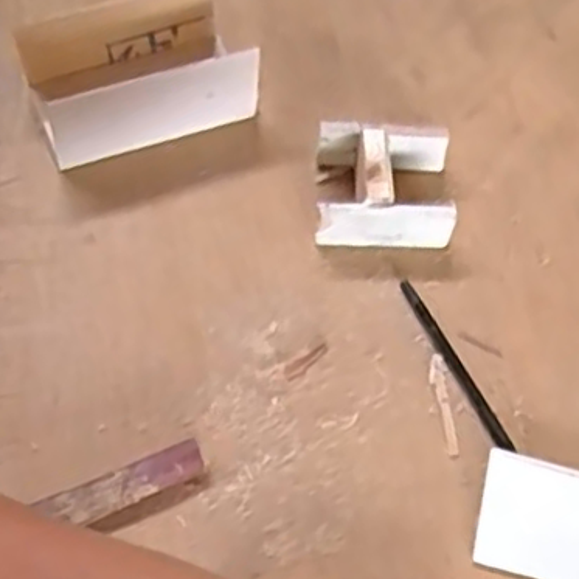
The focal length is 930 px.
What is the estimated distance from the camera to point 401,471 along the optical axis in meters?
0.533

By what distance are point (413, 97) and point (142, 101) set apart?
203 millimetres

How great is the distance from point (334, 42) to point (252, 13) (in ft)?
0.218

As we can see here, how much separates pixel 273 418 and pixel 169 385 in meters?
0.065

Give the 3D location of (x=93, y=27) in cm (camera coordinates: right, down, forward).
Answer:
(-13.4, -17.9, 63.2)

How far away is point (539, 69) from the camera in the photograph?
0.699m

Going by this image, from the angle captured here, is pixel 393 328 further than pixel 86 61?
No

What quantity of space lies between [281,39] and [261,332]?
0.811 feet

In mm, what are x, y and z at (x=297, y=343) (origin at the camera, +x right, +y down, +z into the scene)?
(5, 33, 572)

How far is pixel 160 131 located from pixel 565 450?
334mm

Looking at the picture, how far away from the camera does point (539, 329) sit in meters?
0.584

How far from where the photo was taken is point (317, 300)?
591mm

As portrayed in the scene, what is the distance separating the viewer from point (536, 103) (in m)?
0.685

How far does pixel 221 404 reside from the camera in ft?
1.797

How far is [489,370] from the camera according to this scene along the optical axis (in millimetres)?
570

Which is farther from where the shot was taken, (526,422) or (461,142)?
(461,142)

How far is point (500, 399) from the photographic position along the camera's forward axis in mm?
560

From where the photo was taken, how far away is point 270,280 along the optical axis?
59.7cm

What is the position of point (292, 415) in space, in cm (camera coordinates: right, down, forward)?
(0.2, 7.4, 54.6)

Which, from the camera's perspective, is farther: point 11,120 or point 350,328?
point 11,120

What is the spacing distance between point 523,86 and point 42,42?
1.144 feet
